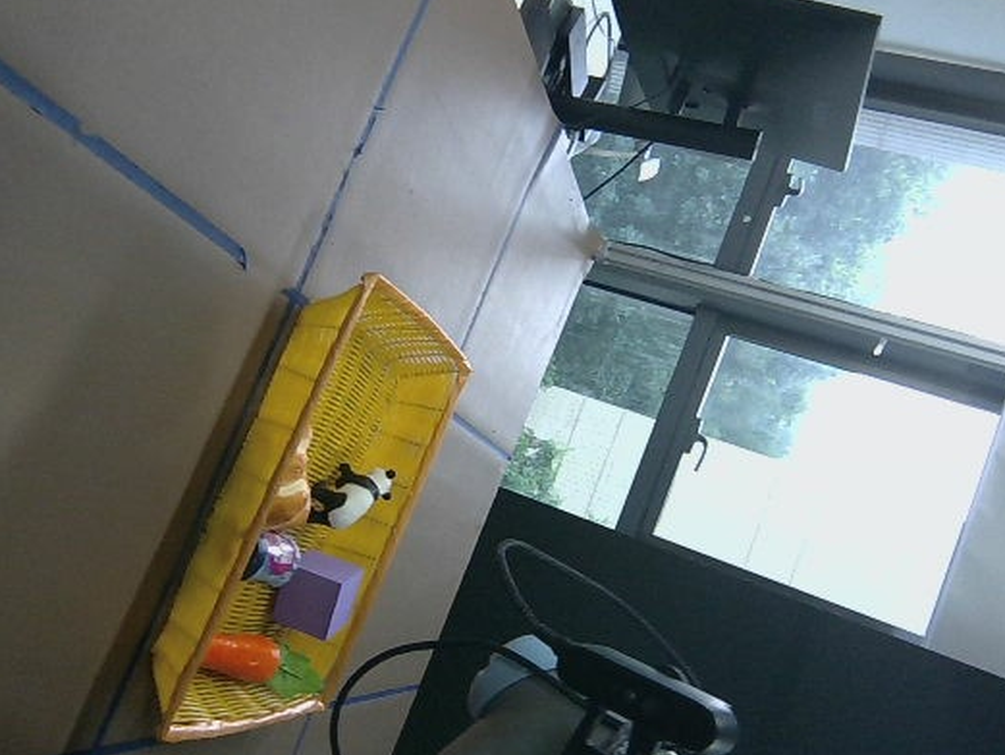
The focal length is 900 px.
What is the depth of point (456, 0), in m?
0.84
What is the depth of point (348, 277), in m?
0.83
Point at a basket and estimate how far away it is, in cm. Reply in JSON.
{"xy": [371, 377], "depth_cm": 91.3}
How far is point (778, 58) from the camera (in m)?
1.13
